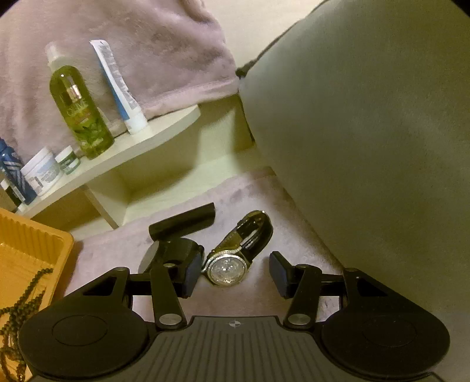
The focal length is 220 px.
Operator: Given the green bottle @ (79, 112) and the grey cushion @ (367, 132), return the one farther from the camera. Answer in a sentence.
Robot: Checking the green bottle @ (79, 112) against the grey cushion @ (367, 132), the farther from the camera turns out to be the green bottle.
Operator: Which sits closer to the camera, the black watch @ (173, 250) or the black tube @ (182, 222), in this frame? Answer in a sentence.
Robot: Looking at the black watch @ (173, 250) and the black tube @ (182, 222), what sits nearer the lens is the black watch.
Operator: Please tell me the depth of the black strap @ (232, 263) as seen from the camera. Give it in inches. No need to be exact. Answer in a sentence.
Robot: The camera sees the black strap @ (232, 263) at a depth of 7 inches.
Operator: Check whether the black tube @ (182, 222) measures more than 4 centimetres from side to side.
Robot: No
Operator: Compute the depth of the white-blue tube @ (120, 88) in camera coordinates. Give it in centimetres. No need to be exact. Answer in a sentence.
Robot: From the lens, the white-blue tube @ (120, 88) is about 22 centimetres away.
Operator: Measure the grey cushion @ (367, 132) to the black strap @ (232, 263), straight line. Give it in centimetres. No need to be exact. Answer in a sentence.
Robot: Measured point to point, the grey cushion @ (367, 132) and the black strap @ (232, 263) are 13 centimetres apart.
